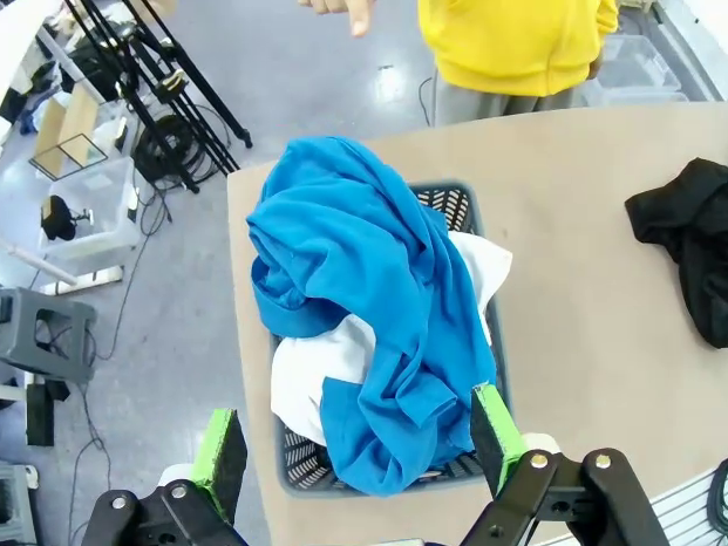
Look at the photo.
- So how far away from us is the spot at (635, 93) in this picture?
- Approximately 1472 mm
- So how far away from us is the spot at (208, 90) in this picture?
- Approximately 1307 mm
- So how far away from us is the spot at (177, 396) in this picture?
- Approximately 1400 mm
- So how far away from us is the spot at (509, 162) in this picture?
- Approximately 578 mm
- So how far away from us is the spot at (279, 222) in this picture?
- Approximately 347 mm
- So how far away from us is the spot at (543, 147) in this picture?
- Approximately 580 mm
